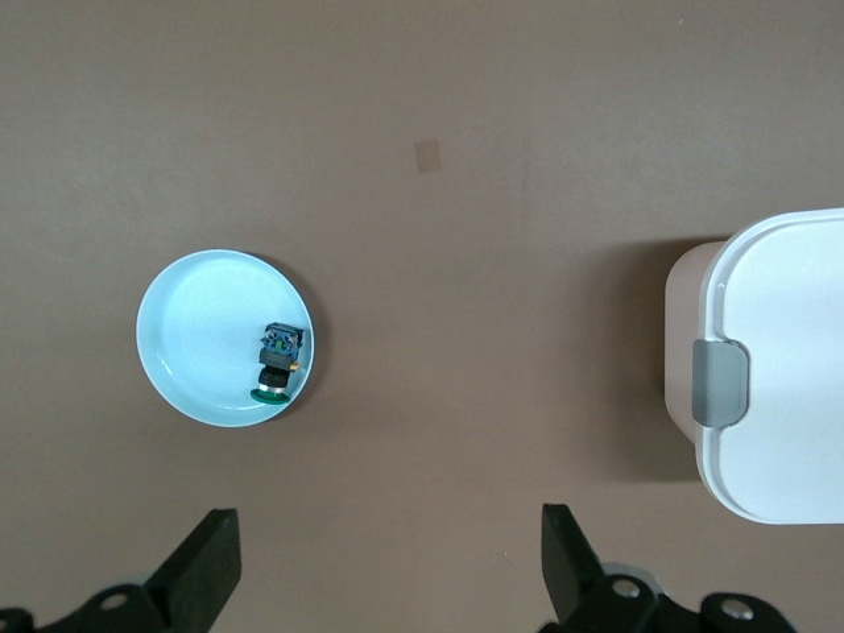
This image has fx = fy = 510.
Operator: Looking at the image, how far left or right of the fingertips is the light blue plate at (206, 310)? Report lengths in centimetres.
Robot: Approximately 22.1 cm to the left.
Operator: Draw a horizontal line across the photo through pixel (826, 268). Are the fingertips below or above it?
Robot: In the photo, the fingertips are below pixel (826, 268).
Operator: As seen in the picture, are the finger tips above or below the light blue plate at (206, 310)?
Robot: In the picture, the finger tips are below the light blue plate at (206, 310).
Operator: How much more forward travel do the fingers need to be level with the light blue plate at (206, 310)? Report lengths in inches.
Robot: 14.8 in forward.
